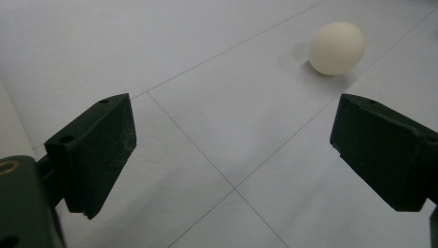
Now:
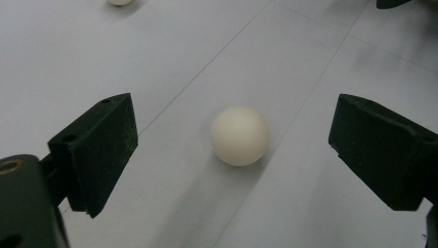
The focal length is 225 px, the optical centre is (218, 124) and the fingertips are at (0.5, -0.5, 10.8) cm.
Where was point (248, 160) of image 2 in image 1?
[341, 68]
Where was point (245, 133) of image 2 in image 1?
[346, 40]
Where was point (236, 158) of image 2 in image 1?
[331, 64]
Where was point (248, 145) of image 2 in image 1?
[347, 51]
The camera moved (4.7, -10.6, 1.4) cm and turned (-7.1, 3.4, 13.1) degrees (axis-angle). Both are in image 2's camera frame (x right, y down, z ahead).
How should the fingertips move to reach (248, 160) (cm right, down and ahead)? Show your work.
Match in image 1: (341, 68)
Lens distortion: small
With the camera's turn undone = (341, 68) rotated by (7.1, -3.4, -13.1) degrees = (310, 14)
Shift in y = 14 - 160 = -146 px
Pixels from centre = 14 - 124 = -110 px
Depth = (focal length * move down - pixels from centre * move ahead) / shift = (225 * (-10.6) - (-110) * 1.4) / (-146) = (-2385 - (-154)) / (-146) = -2231 / (-146) = 15.3 cm
Right of the camera = (x - centre x) * depth / focal length = (248 - 218) * 15.3 / 225 = 2.0 cm
Down from the camera = (y - centre y) * depth / focal length = (160 - 124) * 15.3 / 225 = 2.4 cm
Offset = (right, down, depth) - fingertips = (2.0, 2.4, 15.3) - (0.5, -0.5, 10.8) = (1.5, 2.9, 4.5) cm
Between the fingers? no
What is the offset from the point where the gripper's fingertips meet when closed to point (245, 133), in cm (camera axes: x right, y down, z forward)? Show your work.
Match in image 1: (346, 40)
Lens distortion: small
With the camera's turn undone = (346, 40) rotated by (7.1, -3.4, -13.1) degrees = (310, -17)
Shift in y = -17 - 133 = -150 px
Pixels from centre = -17 - 124 = -141 px
Depth = (focal length * move down - pixels from centre * move ahead) / shift = (225 * (-10.6) - (-141) * 1.4) / (-150) = (-2385 - (-197.4)) / (-150) = -2187.6 / (-150) = 14.6 cm
Right of the camera = (x - centre x) * depth / focal length = (245 - 218) * 14.6 / 225 = 1.8 cm
Down from the camera = (y - centre y) * depth / focal length = (133 - 124) * 14.6 / 225 = 0.6 cm
Offset = (right, down, depth) - fingertips = (1.8, 0.6, 14.6) - (0.5, -0.5, 10.8) = (1.3, 1.1, 3.8) cm
Between the fingers? no
